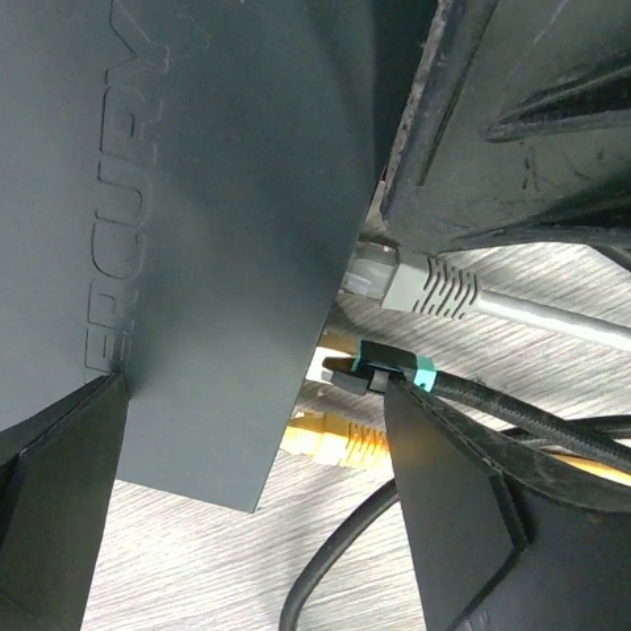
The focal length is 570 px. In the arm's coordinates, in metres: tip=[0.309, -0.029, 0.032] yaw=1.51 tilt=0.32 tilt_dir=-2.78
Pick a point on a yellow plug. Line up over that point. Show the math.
Yellow plug: at (337, 439)
Spot straight below the gripper: (251, 386)
Gap right in the image: about 0.024 m
Gap up in the image: about -0.024 m
Image right, in the arm's axes = (cos(yaw), sin(yaw)) = (cos(1.51), sin(1.51)) = (0.061, 0.998)
Image up, in the arm's axes = (-sin(yaw), cos(yaw)) = (-0.998, 0.061)
Move = gap right * image right + gap up * image up = 0.024 * (0.061, 0.998) + (-0.024) * (-0.998, 0.061) = (0.025, 0.022) m
Goal = tip + move = (0.309, -0.029) + (0.025, 0.022) = (0.334, -0.007) m
Distance to move = sqrt(0.025^2 + 0.022^2) = 0.033 m
Lined up before moving (within 0.02 m)? 0.033 >= 0.02, so no
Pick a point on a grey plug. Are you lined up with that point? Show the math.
Grey plug: at (402, 283)
Spot straight below the gripper: (251, 386)
Gap right in the image: about 0.035 m
Gap up in the image: about 0.031 m
Image right, in the arm's axes = (cos(yaw), sin(yaw)) = (cos(1.51), sin(1.51)) = (0.061, 0.998)
Image up, in the arm's axes = (-sin(yaw), cos(yaw)) = (-0.998, 0.061)
Move = gap right * image right + gap up * image up = 0.035 * (0.061, 0.998) + 0.031 * (-0.998, 0.061) = (-0.029, 0.037) m
Goal = tip + move = (0.309, -0.029) + (-0.029, 0.037) = (0.280, 0.008) m
Distance to move = sqrt((-0.029)^2 + 0.037^2) = 0.047 m
Lined up (within 0.02 m)? 0.047 >= 0.02, so no
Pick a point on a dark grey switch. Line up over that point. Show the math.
Dark grey switch: at (100, 199)
Spot straight below the gripper: (251, 386)
Gap right in the image: about -0.031 m
Gap up in the image: about 0.052 m
Image right, in the arm's axes = (cos(yaw), sin(yaw)) = (cos(1.51), sin(1.51)) = (0.061, 0.998)
Image up, in the arm's axes = (-sin(yaw), cos(yaw)) = (-0.998, 0.061)
Move = gap right * image right + gap up * image up = -0.031 * (0.061, 0.998) + 0.052 * (-0.998, 0.061) = (-0.054, -0.028) m
Goal = tip + move = (0.309, -0.029) + (-0.054, -0.028) = (0.255, -0.057) m
Distance to move = sqrt((-0.054)^2 + (-0.028)^2) = 0.061 m
Lined up before moving (within 0.02 m)? 0.061 >= 0.02, so no
